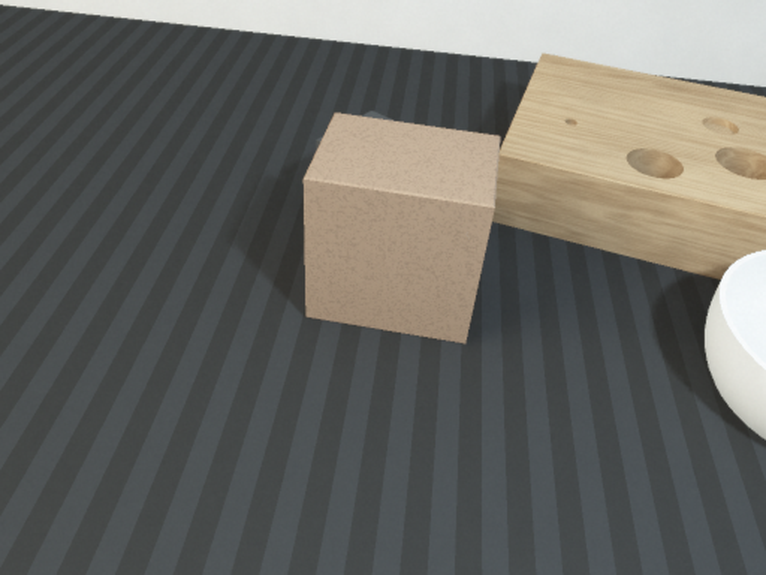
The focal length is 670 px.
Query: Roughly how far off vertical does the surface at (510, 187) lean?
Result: 0 deg
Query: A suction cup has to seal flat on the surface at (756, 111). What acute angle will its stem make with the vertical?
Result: 0 deg
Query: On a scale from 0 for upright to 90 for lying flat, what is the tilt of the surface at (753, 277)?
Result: 7 deg
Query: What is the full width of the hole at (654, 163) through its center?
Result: 3cm
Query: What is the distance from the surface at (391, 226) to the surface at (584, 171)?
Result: 13cm
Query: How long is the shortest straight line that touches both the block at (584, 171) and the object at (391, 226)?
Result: 4cm
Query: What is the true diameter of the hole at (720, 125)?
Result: 2cm
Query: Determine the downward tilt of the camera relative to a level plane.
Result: 42 deg
